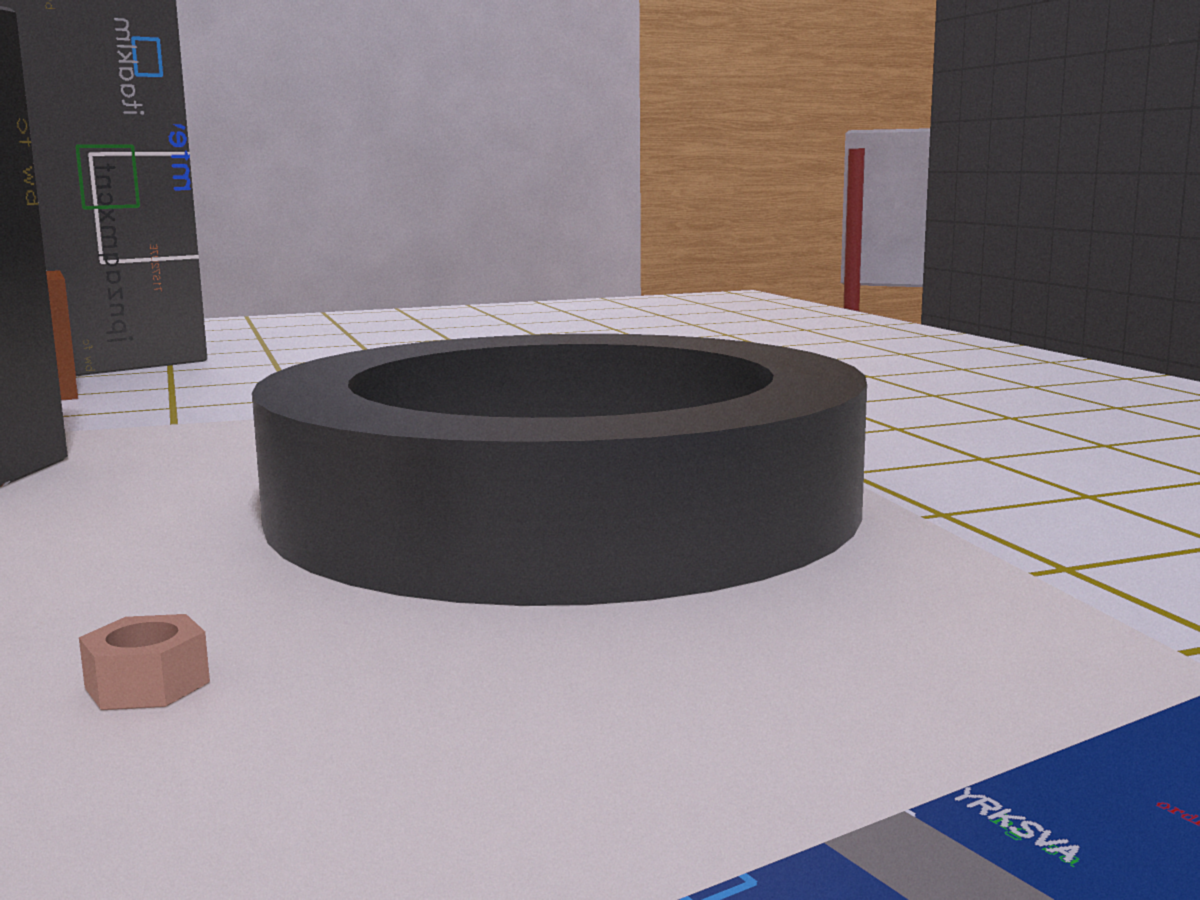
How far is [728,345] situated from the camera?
252mm

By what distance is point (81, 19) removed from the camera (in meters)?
0.365

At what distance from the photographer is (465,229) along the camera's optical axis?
0.739 m

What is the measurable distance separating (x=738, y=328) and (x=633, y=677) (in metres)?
0.334

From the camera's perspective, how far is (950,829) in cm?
8.8

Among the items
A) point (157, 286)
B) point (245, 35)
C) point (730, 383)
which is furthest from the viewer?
point (245, 35)

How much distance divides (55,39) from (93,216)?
0.171ft

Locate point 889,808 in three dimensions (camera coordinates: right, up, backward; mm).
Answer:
(28, -35, -118)

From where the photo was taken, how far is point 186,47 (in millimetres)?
666

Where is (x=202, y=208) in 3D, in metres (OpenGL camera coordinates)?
(-0.224, 0.136, -0.687)

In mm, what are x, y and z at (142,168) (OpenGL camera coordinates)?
(-144, 89, -384)

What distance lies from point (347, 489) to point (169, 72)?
10.20 inches

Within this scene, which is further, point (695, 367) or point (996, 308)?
point (996, 308)

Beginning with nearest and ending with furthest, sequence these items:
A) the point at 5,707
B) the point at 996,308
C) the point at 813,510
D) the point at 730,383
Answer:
the point at 5,707 → the point at 813,510 → the point at 730,383 → the point at 996,308

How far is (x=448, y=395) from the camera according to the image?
0.251 meters

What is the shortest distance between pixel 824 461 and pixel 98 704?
108 millimetres

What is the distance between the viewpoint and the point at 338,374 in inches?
8.81

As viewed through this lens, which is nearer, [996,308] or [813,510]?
[813,510]

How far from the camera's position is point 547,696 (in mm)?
144

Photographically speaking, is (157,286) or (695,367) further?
(157,286)

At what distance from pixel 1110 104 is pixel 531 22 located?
34.9 centimetres

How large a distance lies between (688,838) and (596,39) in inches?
27.14

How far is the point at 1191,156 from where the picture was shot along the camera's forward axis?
0.477 metres
